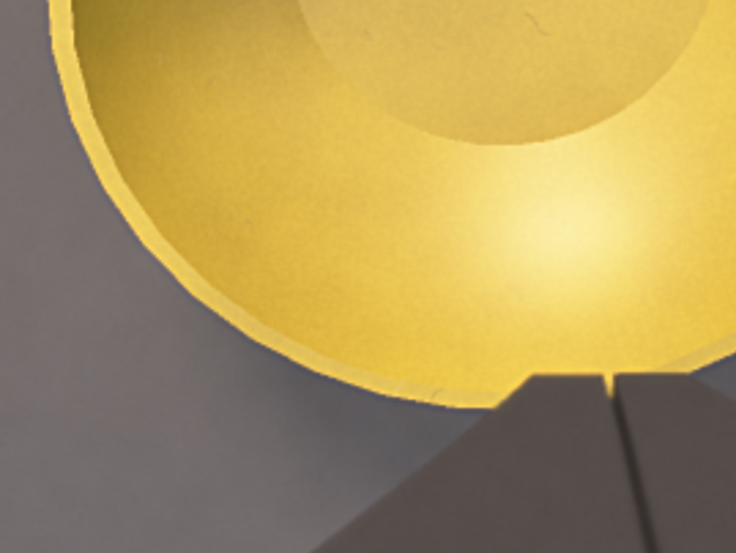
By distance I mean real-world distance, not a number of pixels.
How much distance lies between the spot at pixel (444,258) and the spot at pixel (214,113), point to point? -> Roughly 43 mm.
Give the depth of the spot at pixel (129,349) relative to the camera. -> Close to 286 mm.
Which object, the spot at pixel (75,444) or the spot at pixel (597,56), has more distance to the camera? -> The spot at pixel (75,444) is further.
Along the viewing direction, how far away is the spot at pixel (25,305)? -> The spot at pixel (25,305) sits about 283 mm away.
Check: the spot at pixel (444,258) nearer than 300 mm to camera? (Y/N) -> Y
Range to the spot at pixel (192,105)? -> About 242 mm.
